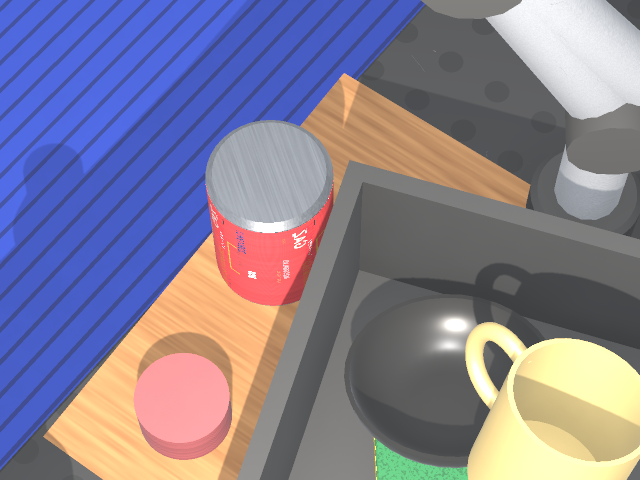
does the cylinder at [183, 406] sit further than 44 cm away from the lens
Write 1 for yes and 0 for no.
1
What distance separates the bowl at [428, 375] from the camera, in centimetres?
97.2
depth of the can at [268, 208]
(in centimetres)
93.0
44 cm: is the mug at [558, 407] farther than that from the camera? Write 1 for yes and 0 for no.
1
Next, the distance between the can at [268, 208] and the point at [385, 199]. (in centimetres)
6.7
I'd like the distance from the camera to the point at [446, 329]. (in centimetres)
98.2
